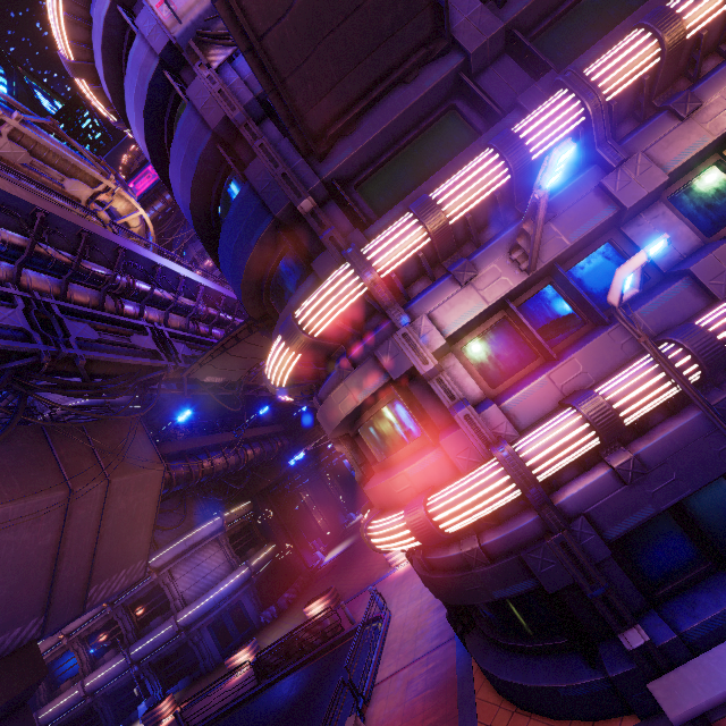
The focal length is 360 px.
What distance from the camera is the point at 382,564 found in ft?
75.1

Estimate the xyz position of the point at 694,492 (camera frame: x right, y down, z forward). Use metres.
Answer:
(6.13, 2.40, 6.71)

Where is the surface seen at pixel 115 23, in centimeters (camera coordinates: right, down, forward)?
(-745, -1021, 1091)

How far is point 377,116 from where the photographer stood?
827 centimetres

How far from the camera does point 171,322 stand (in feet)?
61.5

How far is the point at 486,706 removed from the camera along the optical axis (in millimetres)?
8211

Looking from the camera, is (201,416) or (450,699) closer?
(450,699)

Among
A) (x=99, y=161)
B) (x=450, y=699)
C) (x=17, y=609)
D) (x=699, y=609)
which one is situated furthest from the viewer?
(x=99, y=161)

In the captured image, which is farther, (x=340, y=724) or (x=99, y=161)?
(x=99, y=161)

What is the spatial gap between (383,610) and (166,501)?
2152 centimetres

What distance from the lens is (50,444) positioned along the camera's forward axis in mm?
12789

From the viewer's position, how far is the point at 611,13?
316 inches

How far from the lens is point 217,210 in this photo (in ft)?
35.7

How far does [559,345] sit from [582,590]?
4.46 meters

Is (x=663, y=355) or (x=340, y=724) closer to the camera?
(x=663, y=355)

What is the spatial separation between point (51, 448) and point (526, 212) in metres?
16.2

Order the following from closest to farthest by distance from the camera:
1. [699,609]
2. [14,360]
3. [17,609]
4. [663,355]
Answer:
[663,355], [699,609], [14,360], [17,609]

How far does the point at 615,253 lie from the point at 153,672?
38.7 metres

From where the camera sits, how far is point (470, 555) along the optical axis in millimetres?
7285

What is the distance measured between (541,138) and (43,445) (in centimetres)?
1706

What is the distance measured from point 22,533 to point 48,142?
590 inches

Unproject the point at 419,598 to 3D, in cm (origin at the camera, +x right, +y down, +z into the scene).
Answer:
(237, 992, 1530)

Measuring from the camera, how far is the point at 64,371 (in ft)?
40.4
